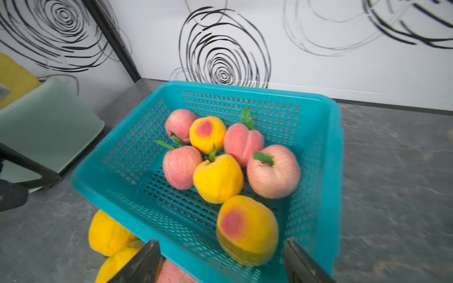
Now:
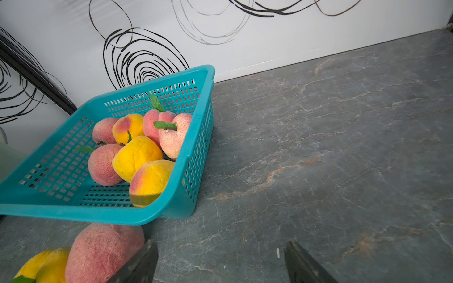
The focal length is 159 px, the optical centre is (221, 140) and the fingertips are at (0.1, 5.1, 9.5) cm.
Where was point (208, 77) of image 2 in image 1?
[332, 119]
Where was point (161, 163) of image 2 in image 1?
[262, 212]
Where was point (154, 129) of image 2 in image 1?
[242, 150]
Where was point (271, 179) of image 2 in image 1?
[379, 272]
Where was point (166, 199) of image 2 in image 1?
out of view
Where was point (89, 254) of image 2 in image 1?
out of view
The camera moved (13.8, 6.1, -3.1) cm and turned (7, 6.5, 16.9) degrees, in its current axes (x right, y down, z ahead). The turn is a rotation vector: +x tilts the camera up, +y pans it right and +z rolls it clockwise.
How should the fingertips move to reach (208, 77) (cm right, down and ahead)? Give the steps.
In image 1: (332, 119)
Lens distortion: small
With the camera's turn undone = (332, 119) rotated by (-7, -6.5, -16.9) degrees = (298, 113)
Shift in x = 298 - 208 = 90 px
Pixels from centre = 298 - 221 = 77 px
Depth = (focal length * move right - pixels from centre * move ahead) / shift = (159 * 13.8 - 77 * (-3.1)) / 90 = (2194.2 - (-238.7)) / 90 = 2432.9 / 90 = 27.0 cm
Right of the camera: about -2.3 cm
Down from the camera: about -10.1 cm
From the fingertips = (right, down, depth) - fingertips = (-2.3, -10.1, 27.0) - (0.1, 5.1, 9.5) = (-2.4, -15.2, 17.5) cm
Would closing now pinch that exact spot? no
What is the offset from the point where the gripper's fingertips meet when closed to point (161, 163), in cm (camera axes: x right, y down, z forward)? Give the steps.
In image 1: (262, 212)
Lens distortion: small
With the camera's turn undone = (262, 212) rotated by (-7, -6.5, -16.9) degrees = (268, 221)
Shift in x = 268 - 161 = 107 px
Pixels from centre = 268 - 221 = 47 px
Depth = (focal length * move right - pixels from centre * move ahead) / shift = (159 * 13.8 - 47 * (-3.1)) / 107 = (2194.2 - (-145.7)) / 107 = 2339.9 / 107 = 21.9 cm
Right of the camera: about -8.3 cm
Down from the camera: about 3.0 cm
From the fingertips = (right, down, depth) - fingertips = (-8.3, 3.0, 21.9) - (0.1, 5.1, 9.5) = (-8.4, -2.1, 12.4) cm
Would closing now pinch that exact spot? no
